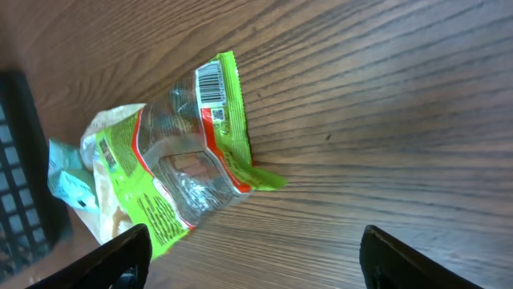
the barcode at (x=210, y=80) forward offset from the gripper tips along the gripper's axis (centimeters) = 14.2
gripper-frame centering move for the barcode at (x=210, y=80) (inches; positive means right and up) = -1.4, 1.2
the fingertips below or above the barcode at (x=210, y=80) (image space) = below
